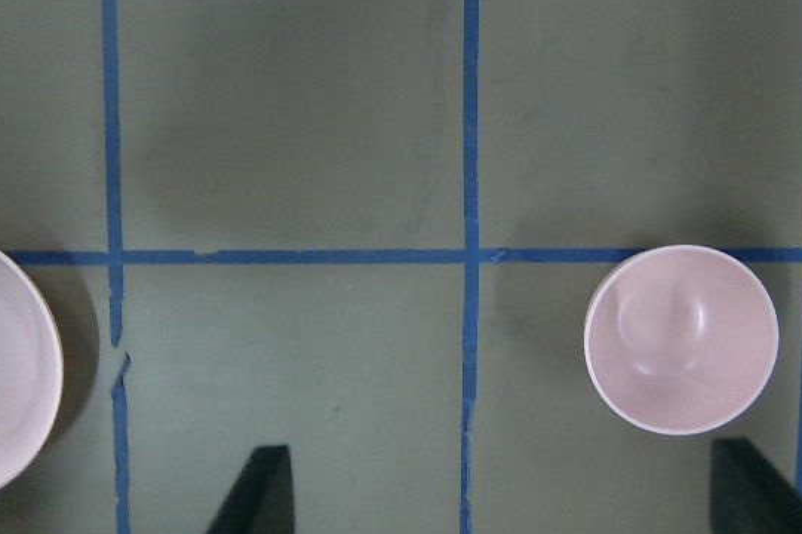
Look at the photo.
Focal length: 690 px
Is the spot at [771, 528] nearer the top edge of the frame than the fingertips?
No.
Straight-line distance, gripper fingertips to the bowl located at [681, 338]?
My estimate: 34.6 cm.
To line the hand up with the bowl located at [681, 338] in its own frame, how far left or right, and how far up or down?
Move 14.6 cm right and 6.3 cm down.
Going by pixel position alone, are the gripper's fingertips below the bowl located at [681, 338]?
Yes.
